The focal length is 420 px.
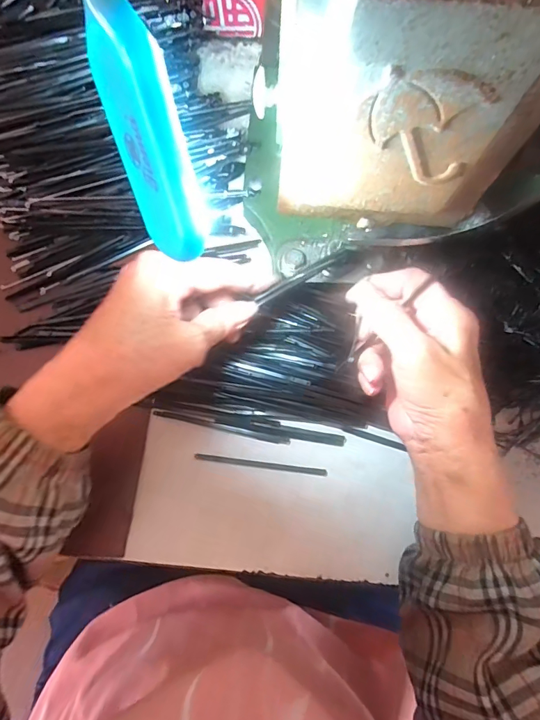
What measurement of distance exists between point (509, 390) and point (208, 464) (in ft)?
0.794

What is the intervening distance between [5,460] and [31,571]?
0.091 meters

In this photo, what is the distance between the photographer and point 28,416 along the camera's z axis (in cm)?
20.7

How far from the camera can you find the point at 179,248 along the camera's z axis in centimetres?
15.3

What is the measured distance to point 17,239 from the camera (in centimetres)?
35.7

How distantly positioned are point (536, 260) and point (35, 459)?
1.204 feet

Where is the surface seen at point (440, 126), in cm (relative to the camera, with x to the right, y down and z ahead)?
(5.8, -7.9, 14.1)

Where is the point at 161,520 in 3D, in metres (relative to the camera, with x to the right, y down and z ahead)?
(-0.081, 0.119, 0.308)

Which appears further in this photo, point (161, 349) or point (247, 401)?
point (247, 401)

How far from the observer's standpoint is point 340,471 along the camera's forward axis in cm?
31.7

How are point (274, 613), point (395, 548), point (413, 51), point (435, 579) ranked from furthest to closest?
point (274, 613)
point (395, 548)
point (435, 579)
point (413, 51)

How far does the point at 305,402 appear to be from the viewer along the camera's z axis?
0.323 metres

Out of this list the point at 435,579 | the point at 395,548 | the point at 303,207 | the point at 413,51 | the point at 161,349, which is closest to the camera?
the point at 413,51

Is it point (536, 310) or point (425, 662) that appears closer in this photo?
point (425, 662)

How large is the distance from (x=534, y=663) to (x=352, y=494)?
136mm

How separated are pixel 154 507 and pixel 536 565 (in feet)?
0.815

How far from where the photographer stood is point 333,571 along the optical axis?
0.301m

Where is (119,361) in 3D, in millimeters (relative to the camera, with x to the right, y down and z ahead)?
(-77, 1, 212)

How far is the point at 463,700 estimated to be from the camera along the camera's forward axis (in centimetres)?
22.8

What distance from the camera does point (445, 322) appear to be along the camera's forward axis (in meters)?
0.262

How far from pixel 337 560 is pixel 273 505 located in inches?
2.35

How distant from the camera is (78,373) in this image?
207 mm

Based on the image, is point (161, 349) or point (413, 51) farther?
point (161, 349)
